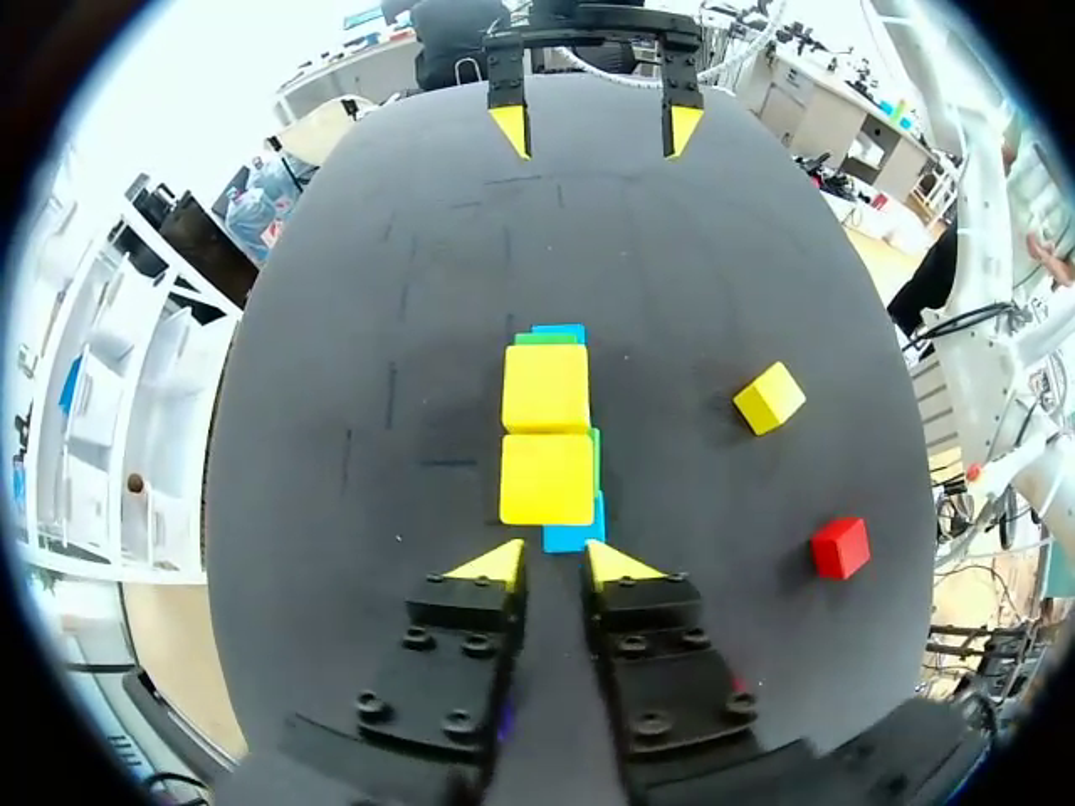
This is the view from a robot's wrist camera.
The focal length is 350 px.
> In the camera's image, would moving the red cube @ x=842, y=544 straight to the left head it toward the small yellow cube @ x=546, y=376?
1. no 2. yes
2
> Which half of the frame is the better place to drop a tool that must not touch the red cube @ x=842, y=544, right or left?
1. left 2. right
1
